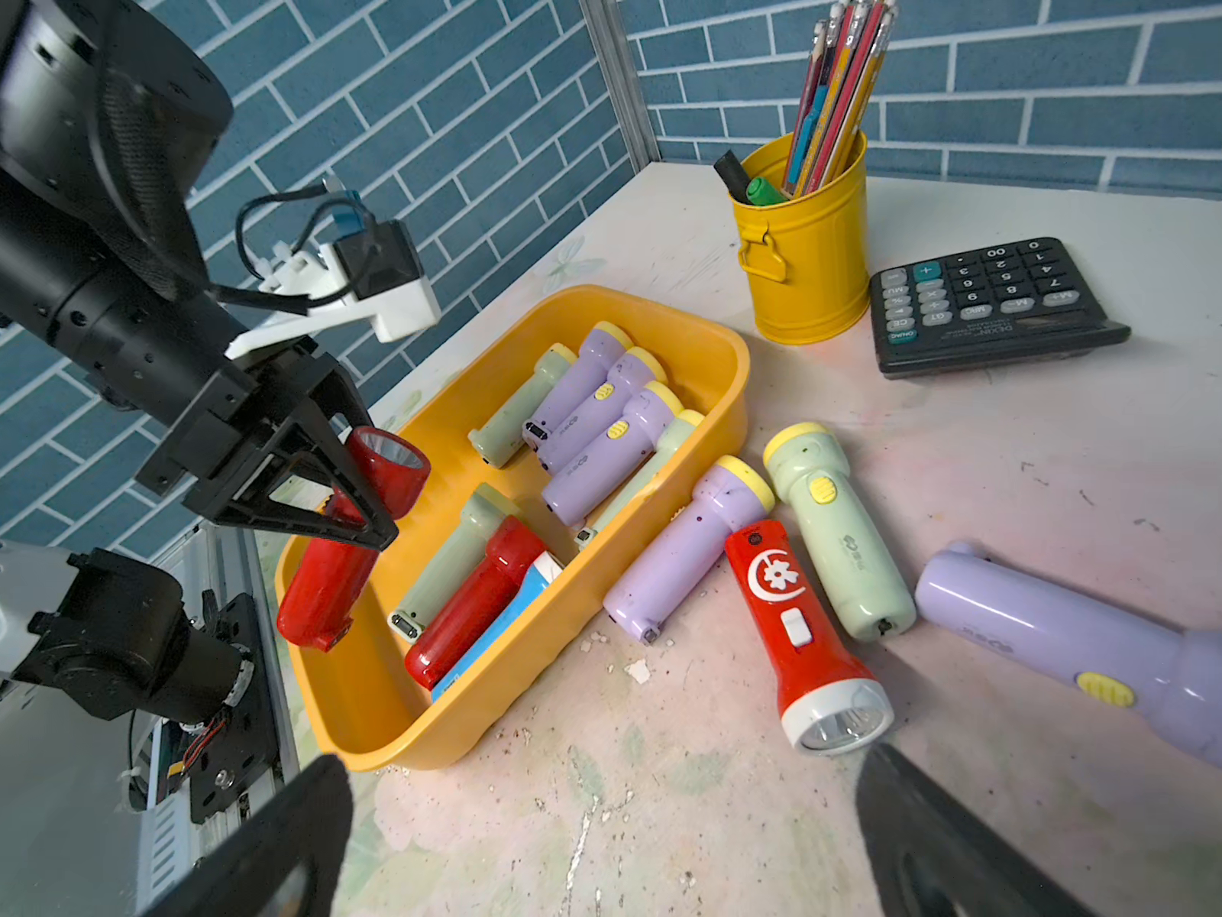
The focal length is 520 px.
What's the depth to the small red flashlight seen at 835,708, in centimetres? 22.8cm.
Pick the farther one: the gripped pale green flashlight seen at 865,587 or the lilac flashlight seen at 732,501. The lilac flashlight.
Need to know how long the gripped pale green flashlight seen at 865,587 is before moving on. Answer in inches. 4.8in.
